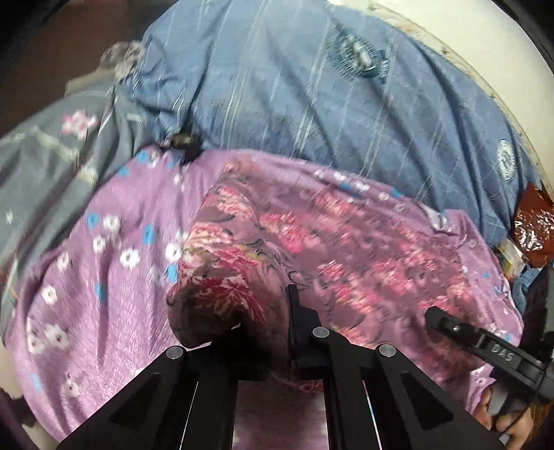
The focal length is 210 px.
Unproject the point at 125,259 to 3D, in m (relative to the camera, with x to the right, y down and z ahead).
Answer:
(-0.155, 0.022, 0.177)

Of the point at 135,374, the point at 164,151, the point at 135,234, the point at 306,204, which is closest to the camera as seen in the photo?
the point at 135,374

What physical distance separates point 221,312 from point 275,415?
0.116 meters

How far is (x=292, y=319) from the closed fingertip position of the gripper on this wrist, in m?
0.047

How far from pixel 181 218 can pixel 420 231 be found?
0.408m

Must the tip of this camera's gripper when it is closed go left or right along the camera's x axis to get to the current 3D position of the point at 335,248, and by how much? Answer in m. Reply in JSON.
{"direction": "right", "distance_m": 0.064}

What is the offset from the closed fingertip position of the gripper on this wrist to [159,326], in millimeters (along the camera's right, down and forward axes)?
(-95, 36, 11)

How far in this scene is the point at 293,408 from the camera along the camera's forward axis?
0.126 m

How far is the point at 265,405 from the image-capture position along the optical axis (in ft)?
0.408

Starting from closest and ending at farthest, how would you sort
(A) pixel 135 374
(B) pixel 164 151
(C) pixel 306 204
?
(A) pixel 135 374, (C) pixel 306 204, (B) pixel 164 151

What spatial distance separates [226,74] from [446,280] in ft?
1.762

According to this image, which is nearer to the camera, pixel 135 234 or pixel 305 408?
pixel 305 408

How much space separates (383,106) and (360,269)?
0.343 metres

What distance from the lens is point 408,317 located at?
19.4 cm

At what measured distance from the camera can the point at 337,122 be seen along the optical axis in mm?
367

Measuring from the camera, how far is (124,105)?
0.966ft

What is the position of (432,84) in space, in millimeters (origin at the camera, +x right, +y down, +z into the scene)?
(345, -344, 297)

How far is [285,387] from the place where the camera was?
137mm

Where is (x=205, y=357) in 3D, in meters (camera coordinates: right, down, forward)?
(-0.026, 0.043, 0.066)

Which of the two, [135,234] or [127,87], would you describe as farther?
[127,87]

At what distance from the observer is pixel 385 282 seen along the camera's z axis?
0.733 feet

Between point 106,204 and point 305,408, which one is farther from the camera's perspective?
point 106,204

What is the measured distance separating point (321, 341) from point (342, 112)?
1.372 feet

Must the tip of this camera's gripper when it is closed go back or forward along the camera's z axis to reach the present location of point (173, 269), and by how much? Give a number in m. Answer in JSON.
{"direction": "forward", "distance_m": 0.052}

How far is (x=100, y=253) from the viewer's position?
0.171 m

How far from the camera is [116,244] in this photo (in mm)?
184
